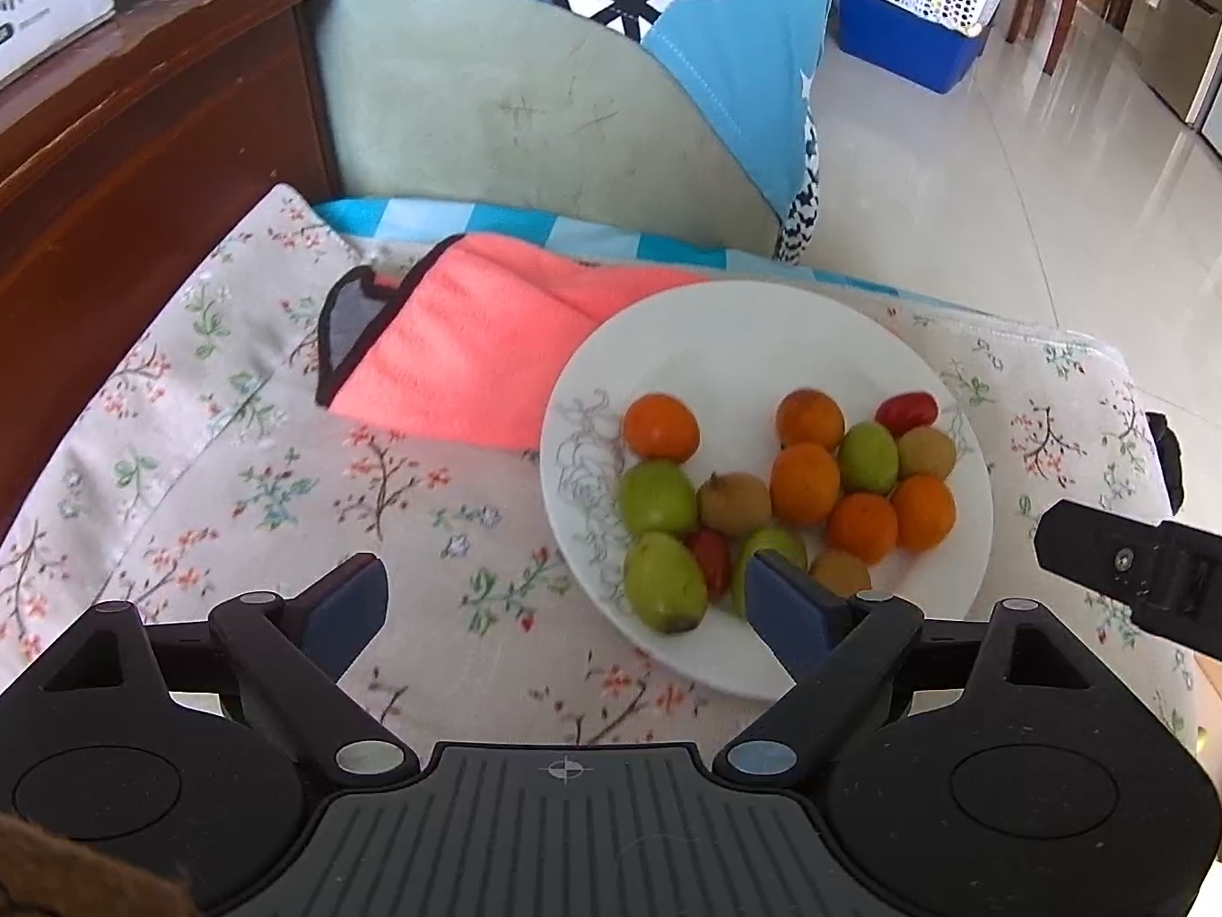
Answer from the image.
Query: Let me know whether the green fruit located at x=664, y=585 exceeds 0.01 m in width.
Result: yes
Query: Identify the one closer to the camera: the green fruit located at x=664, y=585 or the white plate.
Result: the green fruit
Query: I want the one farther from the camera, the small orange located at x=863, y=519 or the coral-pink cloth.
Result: the coral-pink cloth
